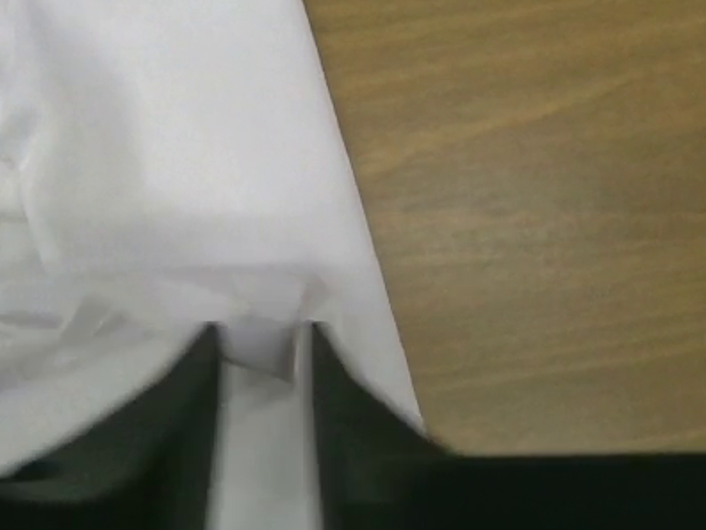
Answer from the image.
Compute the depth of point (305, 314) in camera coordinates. Around 188 mm.
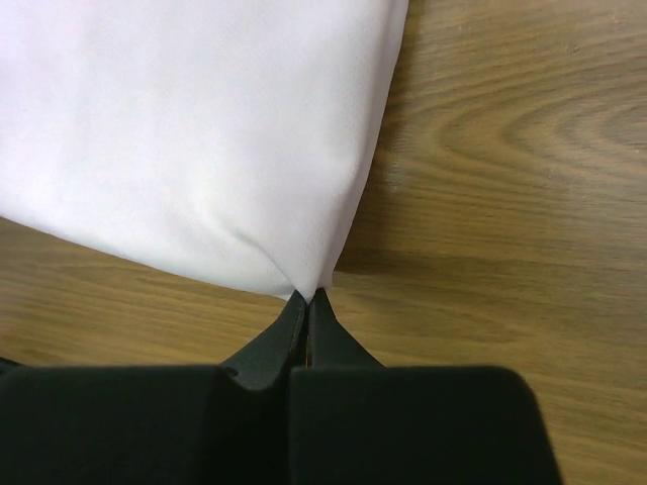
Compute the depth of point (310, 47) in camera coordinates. Around 125 mm.
